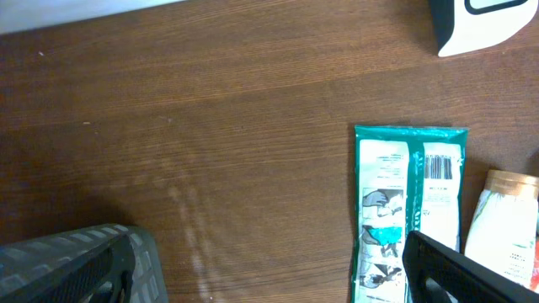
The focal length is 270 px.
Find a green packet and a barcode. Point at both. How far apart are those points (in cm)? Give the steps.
Green packet: at (408, 214), depth ≈ 34.4 cm
Barcode: at (438, 167), depth ≈ 34.4 cm
Difference across the image ≈ 7.1 cm
Depth difference = 34.4 - 34.4 = 0.0 cm
Straight-line distance = √(difference across the image² + depth difference²) = √(7.1² + 0.0²) = 7.1 cm
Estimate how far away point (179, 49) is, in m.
0.391
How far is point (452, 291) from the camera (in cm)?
7.1
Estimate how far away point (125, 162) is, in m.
0.390
